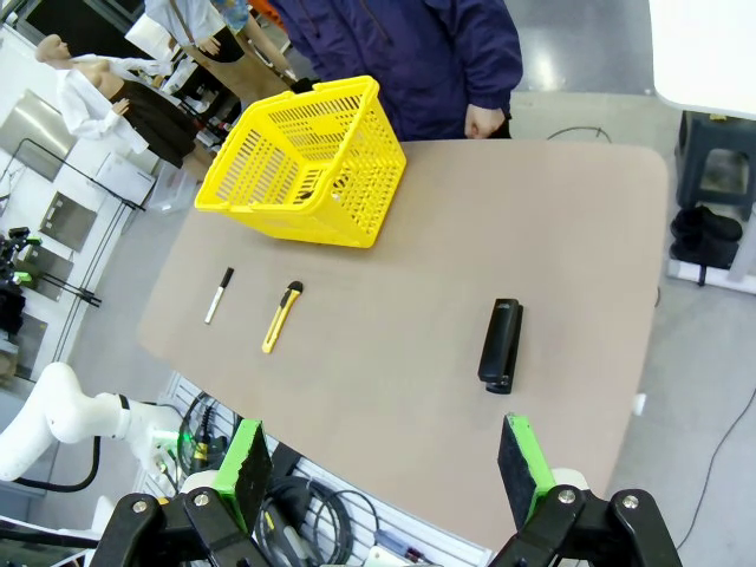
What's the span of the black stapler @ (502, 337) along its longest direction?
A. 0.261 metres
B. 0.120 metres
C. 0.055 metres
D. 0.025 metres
B. 0.120 metres
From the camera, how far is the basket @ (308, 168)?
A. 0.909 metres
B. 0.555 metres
A. 0.909 metres
